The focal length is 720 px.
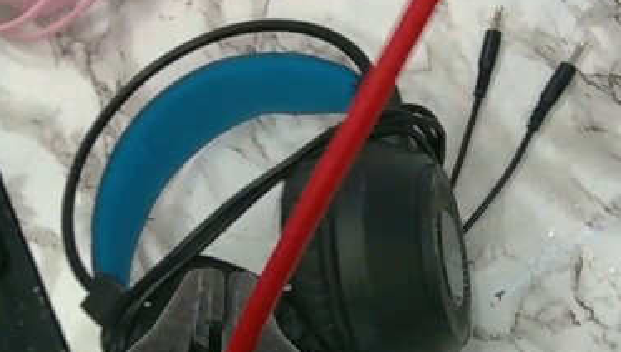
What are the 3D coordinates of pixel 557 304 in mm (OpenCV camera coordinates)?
(104, 55, 314)

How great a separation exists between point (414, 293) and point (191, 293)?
135 millimetres

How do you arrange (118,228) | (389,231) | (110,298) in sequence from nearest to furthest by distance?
(389,231), (110,298), (118,228)

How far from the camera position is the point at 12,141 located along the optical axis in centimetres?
46.8

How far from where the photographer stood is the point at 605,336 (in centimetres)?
30.4

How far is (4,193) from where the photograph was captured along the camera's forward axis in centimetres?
45.8

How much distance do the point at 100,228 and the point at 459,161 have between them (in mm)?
176

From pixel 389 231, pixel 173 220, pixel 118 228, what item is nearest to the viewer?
pixel 389 231

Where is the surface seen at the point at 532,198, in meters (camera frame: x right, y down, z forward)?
(0.099, 0.010, 0.332)

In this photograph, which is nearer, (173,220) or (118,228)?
(118,228)

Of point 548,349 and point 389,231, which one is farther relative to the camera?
point 548,349

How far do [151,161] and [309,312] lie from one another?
161 mm

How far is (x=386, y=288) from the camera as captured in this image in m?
0.244

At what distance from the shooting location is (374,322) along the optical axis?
0.246 meters

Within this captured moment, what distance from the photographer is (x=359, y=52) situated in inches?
13.33

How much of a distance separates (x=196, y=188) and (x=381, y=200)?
0.562ft

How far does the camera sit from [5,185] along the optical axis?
0.457m

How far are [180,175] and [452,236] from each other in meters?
0.185

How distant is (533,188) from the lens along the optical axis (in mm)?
333

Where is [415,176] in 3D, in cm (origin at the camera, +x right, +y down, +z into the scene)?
(3.7, 0.1, 26.5)

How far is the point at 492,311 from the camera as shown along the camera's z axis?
0.323 meters

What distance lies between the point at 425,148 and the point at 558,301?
8.9 cm

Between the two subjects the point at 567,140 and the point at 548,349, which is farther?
the point at 567,140
